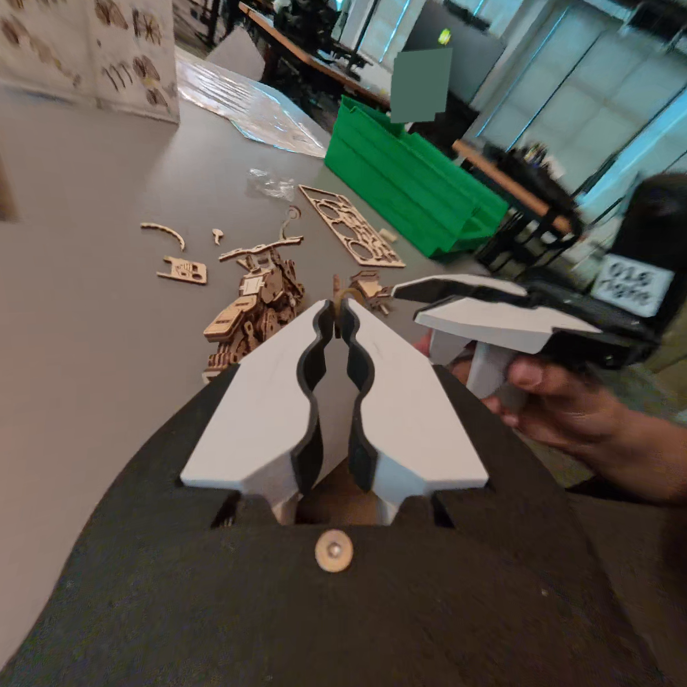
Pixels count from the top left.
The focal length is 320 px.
measured depth of pixel (77, 375) (cm) ... 16
farther of the green bin at (407, 199) and the smaller wooden sub-assembly at (370, 289) ... green bin
the upright printed sheet at (77, 32) distance from lens (cm) ... 29
camera depth of the wooden motorbike model at (256, 309) (cm) ... 19
closest between pixel (566, 431) and pixel (679, 111) ... pixel (566, 431)
closer to camera (pixel (315, 78) vs pixel (483, 366)) ... pixel (483, 366)
distance camera to pixel (327, 507) (cm) ... 18
Distance (the upright printed sheet at (77, 32), the wooden motorbike model at (256, 309)) (cm) ... 35
